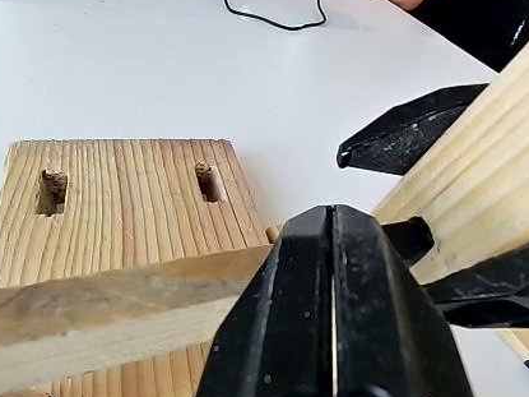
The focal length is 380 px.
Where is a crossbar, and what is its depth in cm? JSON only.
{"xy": [29, 333], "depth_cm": 9.8}
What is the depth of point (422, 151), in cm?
13.0
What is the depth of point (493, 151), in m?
0.096
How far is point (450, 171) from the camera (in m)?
0.107
